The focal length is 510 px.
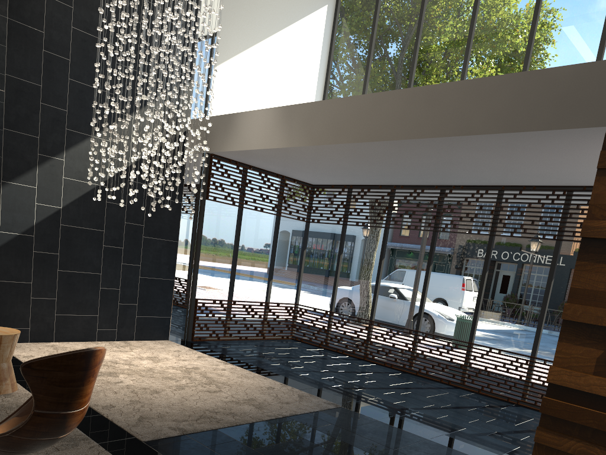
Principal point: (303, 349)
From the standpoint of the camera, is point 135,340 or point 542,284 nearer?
point 542,284

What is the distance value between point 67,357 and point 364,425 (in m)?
3.16

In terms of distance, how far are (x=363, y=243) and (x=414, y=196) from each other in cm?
114

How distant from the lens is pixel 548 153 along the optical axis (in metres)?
4.93

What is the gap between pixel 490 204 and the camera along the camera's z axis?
6.94 meters

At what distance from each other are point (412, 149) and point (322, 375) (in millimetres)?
2978

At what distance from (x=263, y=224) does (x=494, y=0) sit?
14.7ft

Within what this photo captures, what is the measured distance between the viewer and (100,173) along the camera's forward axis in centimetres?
553

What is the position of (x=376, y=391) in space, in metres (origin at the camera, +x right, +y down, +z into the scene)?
(0.92, 0.52, 6.35)

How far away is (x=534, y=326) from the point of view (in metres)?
6.60

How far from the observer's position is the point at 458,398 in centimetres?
663

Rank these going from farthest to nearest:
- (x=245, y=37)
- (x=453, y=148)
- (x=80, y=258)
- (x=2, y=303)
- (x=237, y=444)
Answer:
1. (x=245, y=37)
2. (x=80, y=258)
3. (x=2, y=303)
4. (x=453, y=148)
5. (x=237, y=444)

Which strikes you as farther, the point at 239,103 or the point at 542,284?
the point at 239,103

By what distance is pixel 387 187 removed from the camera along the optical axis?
26.3 feet

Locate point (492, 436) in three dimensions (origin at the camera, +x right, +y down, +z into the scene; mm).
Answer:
(1909, 871, 5135)

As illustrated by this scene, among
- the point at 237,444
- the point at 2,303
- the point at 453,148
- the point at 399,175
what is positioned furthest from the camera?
the point at 399,175

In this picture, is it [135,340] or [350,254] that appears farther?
[350,254]

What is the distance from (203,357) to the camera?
6.85m

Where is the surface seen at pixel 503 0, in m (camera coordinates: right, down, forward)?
(2.65, -4.61, 6.74)

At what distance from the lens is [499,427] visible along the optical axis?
552cm

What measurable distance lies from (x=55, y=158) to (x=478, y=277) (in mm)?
5613

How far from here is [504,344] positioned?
6.87 meters

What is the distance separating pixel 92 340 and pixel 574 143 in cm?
597
